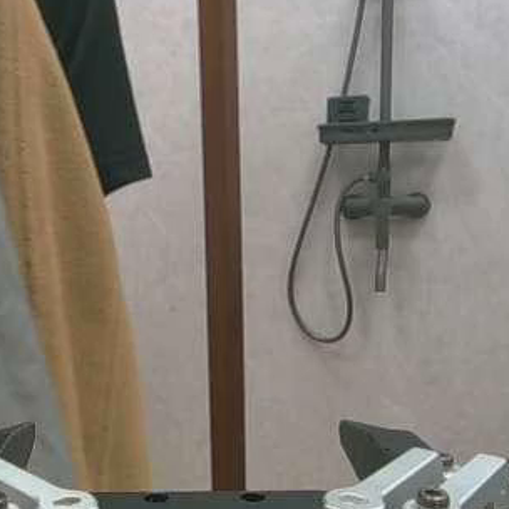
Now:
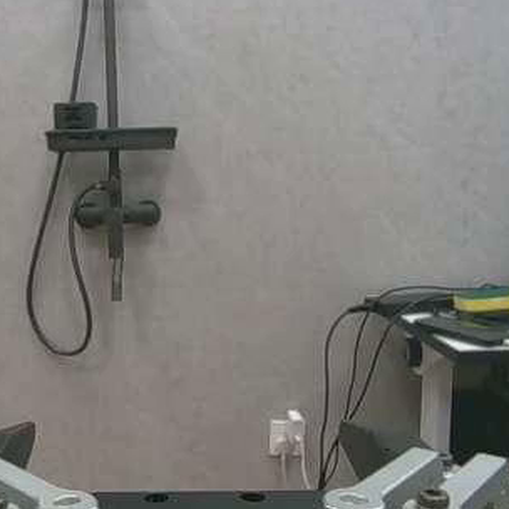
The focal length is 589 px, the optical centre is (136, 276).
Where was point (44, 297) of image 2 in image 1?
[305, 284]
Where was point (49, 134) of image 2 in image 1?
[321, 128]
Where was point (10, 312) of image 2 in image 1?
[270, 297]
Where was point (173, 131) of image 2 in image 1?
[450, 122]
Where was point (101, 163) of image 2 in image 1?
[371, 155]
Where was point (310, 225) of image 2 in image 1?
out of view
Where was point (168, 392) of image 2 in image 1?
[426, 387]
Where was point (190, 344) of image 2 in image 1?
[454, 339]
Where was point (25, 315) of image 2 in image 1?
[286, 301]
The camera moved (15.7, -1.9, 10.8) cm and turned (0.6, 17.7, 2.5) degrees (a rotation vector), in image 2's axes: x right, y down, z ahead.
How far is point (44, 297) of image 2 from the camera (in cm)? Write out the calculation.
Same point in image 1: (305, 284)
Lens distortion: small
Corrected for the turn = (305, 284) rotated by (-0.6, -17.7, -2.5) degrees = (119, 287)
Parallax in x = 119 - 44 = 75 px
Pixels from centre = 119 - 136 = -17 px
Depth = (focal length × move right - pixels from centre × move ahead) / parallax = (589 × 15.7 - (-17) × 10.8) / 75 = (9247.3 - (-183.6)) / 75 = 9430.9 / 75 = 125.7 cm
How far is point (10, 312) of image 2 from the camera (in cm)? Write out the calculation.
Same point in image 1: (270, 297)
Lens distortion: small
Corrected for the turn = (270, 297) rotated by (-0.6, -17.7, -2.5) degrees = (87, 301)
Parallax in x = 87 - 10 = 77 px
Pixels from centre = 87 - 136 = -49 px
Depth = (focal length × move right - pixels from centre × move ahead) / parallax = (589 × 15.7 - (-49) × 10.8) / 77 = (9247.3 - (-529.2)) / 77 = 9776.5 / 77 = 127.0 cm
